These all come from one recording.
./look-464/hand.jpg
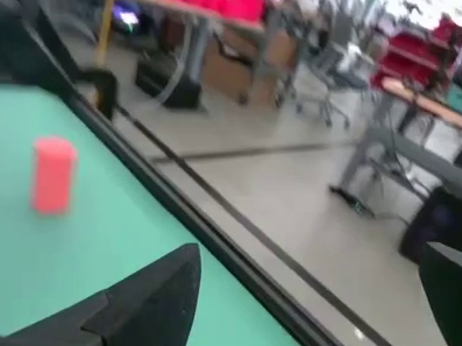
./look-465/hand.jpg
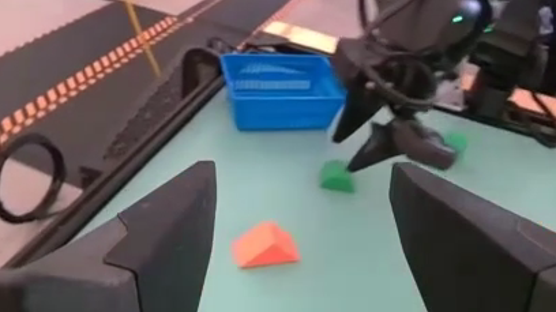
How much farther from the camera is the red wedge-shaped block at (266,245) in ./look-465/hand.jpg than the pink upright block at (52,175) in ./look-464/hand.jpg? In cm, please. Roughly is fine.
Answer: 9 centimetres
